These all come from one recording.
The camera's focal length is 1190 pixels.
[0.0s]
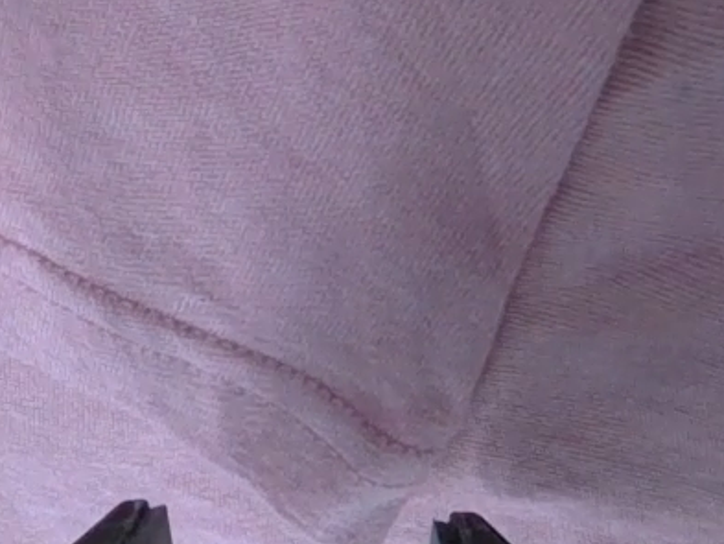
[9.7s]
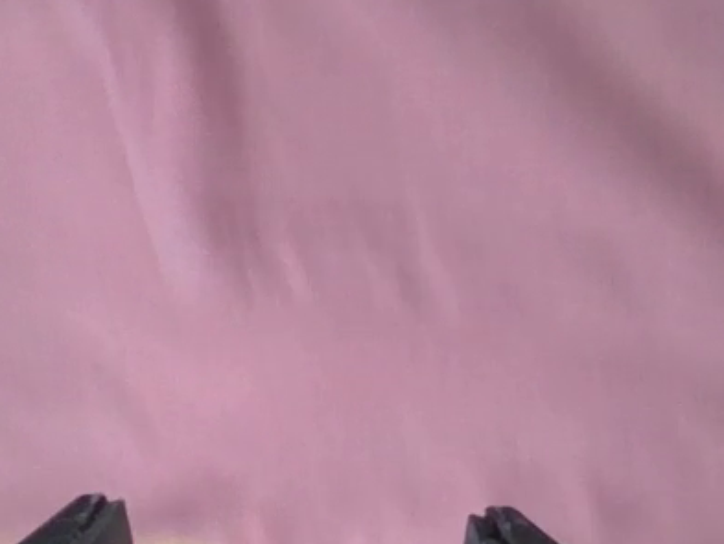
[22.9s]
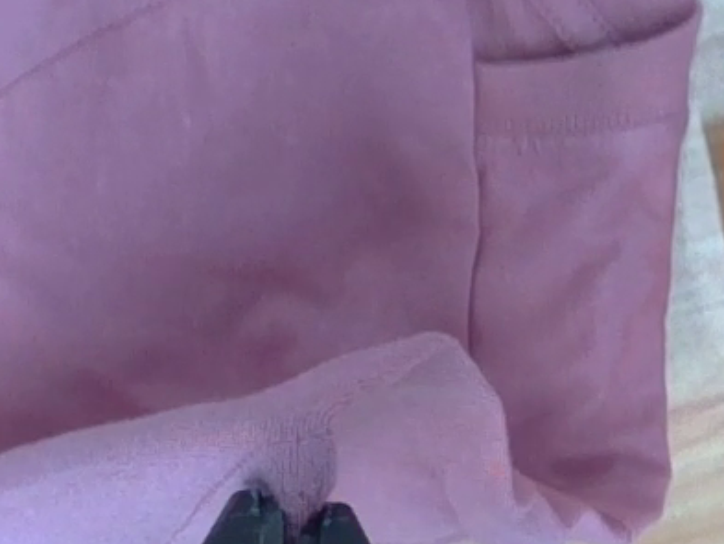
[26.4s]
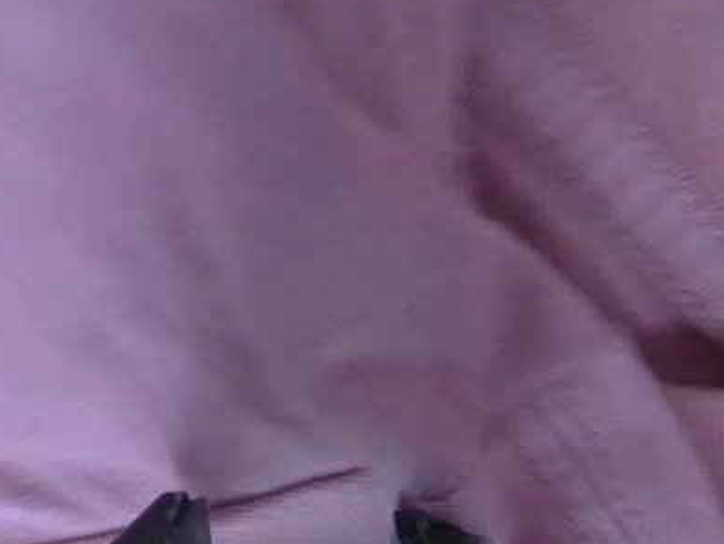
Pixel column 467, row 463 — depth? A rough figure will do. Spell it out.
Six inches
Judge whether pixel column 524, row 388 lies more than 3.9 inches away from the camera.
Yep
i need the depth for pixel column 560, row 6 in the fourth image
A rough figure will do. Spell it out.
Five inches
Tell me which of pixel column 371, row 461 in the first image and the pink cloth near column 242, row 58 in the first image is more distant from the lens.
Pixel column 371, row 461 in the first image
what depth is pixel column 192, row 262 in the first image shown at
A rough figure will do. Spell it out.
Six inches
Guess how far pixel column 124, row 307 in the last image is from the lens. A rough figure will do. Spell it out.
Five inches
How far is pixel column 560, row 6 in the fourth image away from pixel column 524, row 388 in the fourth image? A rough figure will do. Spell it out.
Two inches
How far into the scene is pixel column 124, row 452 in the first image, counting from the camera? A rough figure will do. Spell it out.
Seven inches
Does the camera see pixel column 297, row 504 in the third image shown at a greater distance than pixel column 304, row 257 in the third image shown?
Nope
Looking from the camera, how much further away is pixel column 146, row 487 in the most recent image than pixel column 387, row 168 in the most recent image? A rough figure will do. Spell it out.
One inch
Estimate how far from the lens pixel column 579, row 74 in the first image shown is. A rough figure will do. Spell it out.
Five inches
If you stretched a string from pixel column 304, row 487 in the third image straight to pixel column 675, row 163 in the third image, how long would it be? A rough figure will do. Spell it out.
Seven inches
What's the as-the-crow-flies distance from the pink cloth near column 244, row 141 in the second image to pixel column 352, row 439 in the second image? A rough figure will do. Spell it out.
Three inches
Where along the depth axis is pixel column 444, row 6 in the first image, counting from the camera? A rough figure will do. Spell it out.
Five inches
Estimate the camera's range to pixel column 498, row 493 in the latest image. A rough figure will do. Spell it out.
Six inches
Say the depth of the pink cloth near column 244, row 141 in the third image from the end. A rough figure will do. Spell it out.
Twelve inches
